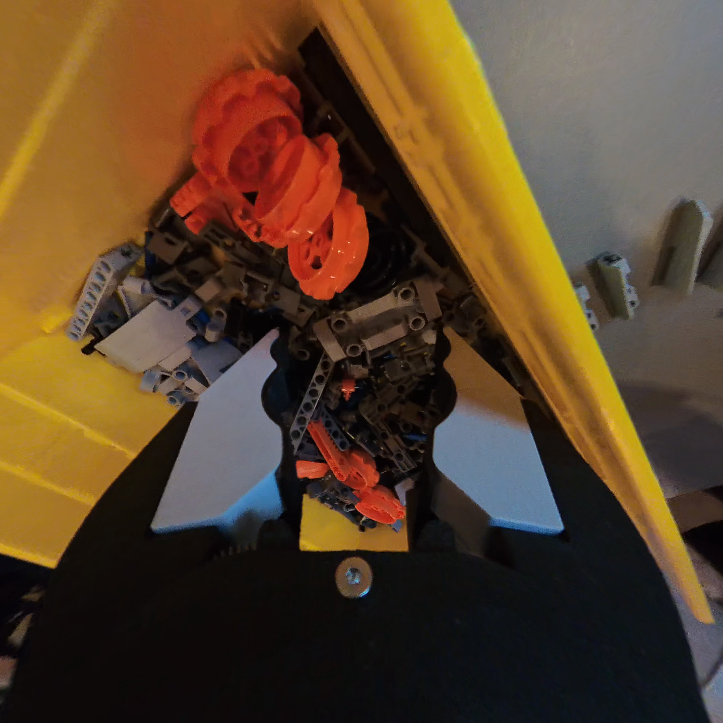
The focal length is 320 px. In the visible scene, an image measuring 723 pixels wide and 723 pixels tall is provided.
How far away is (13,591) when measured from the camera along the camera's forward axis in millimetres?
1136

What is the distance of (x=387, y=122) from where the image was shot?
69 millimetres

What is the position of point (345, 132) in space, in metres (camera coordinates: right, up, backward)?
(-0.005, 0.074, -0.101)

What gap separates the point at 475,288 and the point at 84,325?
0.628 feet

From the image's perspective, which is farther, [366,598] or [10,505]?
[10,505]

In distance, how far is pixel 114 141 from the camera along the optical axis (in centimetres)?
7.7

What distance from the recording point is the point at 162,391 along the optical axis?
0.633ft

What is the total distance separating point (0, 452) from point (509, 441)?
7.82 inches

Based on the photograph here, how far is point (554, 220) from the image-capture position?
135mm

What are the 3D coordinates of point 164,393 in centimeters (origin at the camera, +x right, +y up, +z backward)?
(-11.9, -1.9, -19.4)

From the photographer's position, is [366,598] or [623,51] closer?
[366,598]

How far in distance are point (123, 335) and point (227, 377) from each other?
0.315 feet

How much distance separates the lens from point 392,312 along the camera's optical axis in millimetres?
146

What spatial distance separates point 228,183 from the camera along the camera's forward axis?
4.29 inches

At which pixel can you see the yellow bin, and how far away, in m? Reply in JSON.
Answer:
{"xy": [88, 101], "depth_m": 0.062}

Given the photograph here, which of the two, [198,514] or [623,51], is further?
[623,51]

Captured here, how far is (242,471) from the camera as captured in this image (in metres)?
0.072

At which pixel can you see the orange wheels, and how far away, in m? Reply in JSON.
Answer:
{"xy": [272, 174], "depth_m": 0.109}

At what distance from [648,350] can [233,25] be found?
0.226 m
